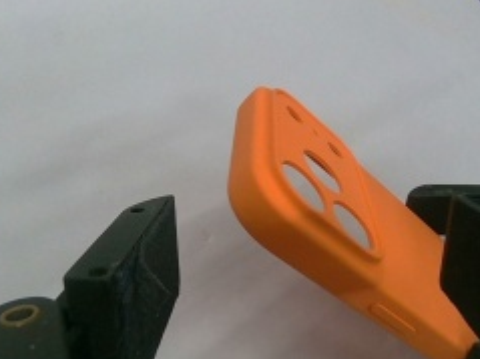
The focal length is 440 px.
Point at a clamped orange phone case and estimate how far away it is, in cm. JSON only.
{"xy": [340, 245], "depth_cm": 11.0}
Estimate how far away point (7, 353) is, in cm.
6.0
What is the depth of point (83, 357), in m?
0.07
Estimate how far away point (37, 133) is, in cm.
18.4
